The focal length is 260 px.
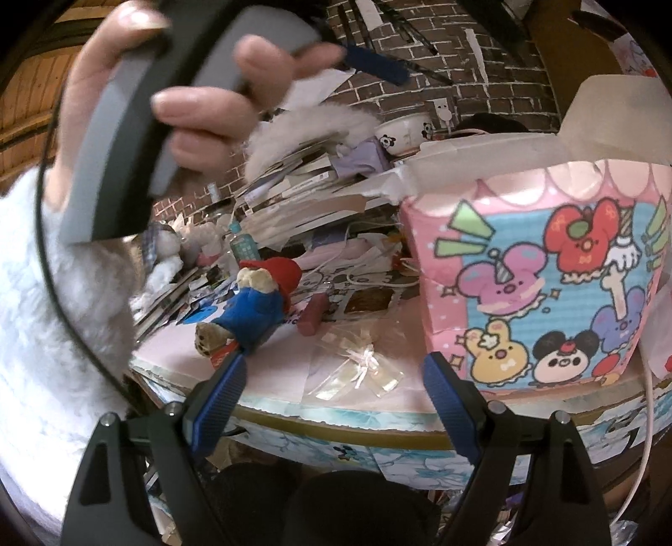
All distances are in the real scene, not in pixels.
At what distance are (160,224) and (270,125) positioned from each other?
0.450 meters

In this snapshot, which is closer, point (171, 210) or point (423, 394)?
point (423, 394)

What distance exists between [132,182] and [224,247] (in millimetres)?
593

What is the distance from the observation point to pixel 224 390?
8.7cm

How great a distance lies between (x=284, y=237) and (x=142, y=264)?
285mm

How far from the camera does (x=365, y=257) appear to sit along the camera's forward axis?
38.8cm

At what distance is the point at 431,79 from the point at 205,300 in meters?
0.781

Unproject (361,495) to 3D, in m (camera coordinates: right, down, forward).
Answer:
(0.026, 0.218, 0.199)

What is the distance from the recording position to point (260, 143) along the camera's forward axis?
59.1cm

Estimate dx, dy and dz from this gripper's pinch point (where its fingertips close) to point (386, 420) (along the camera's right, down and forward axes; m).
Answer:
(0.033, 0.055, 0.024)

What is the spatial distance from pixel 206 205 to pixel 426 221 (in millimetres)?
1080

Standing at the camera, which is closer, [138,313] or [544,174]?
[544,174]

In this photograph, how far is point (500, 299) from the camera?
0.100 metres

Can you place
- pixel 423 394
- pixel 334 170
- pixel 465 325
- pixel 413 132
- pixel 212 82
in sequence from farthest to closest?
pixel 334 170, pixel 413 132, pixel 423 394, pixel 465 325, pixel 212 82

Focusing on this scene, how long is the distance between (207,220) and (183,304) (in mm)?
404

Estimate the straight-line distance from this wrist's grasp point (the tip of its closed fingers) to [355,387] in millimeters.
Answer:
72

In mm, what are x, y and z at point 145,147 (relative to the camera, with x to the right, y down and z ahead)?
(-66, -48, 61)

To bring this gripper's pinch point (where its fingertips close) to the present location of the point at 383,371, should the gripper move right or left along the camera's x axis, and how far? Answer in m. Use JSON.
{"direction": "right", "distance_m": 0.036}

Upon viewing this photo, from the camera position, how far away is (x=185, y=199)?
976 millimetres

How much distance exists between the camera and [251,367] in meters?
0.245

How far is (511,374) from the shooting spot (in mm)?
113

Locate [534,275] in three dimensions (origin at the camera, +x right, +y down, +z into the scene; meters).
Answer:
(0.085, -0.004, 0.086)

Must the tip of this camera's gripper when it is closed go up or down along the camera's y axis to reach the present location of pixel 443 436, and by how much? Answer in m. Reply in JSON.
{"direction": "down", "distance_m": 0.058}

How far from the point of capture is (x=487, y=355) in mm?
116

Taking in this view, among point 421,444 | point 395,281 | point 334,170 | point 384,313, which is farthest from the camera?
point 334,170

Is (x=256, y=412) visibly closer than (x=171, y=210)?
Yes

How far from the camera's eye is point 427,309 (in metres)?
0.119
